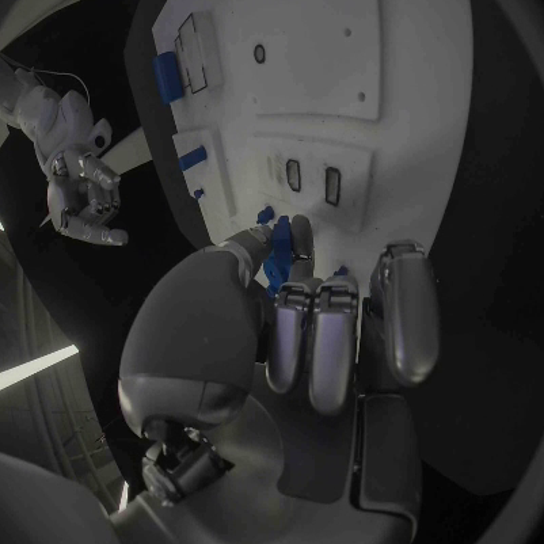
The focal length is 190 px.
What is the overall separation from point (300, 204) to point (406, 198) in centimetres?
8.8

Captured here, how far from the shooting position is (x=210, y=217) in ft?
1.168

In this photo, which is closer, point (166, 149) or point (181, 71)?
point (181, 71)

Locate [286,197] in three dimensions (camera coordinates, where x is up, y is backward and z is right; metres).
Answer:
(0.056, -0.166, 0.014)

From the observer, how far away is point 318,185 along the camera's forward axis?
134mm

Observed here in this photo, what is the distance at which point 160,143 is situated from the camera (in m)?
0.388

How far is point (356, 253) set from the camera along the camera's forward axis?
15.0cm

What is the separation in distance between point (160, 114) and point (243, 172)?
0.304 meters

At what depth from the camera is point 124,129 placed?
88.1 centimetres

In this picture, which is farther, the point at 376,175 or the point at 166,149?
the point at 166,149

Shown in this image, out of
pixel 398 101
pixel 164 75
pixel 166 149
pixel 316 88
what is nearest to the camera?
pixel 398 101

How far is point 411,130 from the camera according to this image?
74 millimetres

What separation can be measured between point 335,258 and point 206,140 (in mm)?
192

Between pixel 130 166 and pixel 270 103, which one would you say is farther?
pixel 130 166

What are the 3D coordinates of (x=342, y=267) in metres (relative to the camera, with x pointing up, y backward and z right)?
(0.003, -0.168, 0.067)

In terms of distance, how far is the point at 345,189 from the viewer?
0.390ft

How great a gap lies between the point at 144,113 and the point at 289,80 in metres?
0.537

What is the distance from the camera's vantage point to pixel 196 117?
0.211m

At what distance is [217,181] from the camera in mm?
234

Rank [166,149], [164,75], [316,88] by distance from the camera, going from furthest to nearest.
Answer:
[166,149] → [164,75] → [316,88]

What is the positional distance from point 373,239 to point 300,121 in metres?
0.093

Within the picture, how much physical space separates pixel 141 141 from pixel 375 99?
5.108ft

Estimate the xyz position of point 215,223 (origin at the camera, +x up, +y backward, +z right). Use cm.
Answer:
(7.9, -35.3, -11.5)
